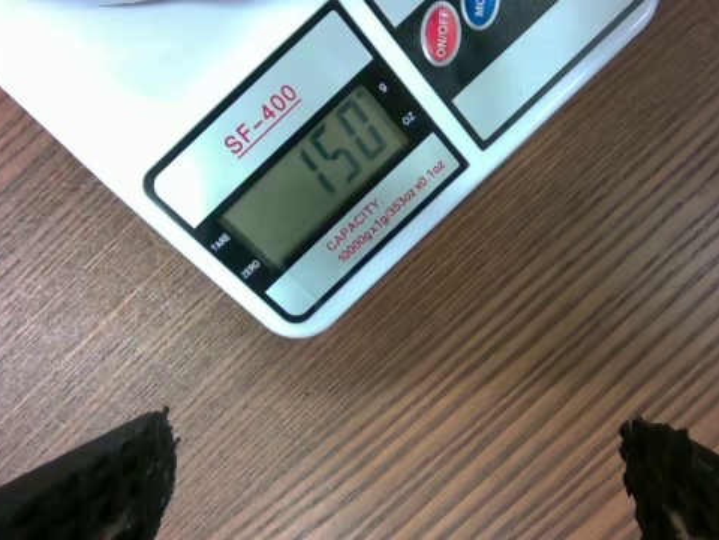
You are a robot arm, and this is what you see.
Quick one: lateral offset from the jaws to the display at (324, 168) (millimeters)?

Left: 23 mm.

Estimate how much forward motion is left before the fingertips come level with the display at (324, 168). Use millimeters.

Approximately 58 mm.

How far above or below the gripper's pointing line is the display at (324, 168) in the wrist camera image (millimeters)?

Up: 39 mm.

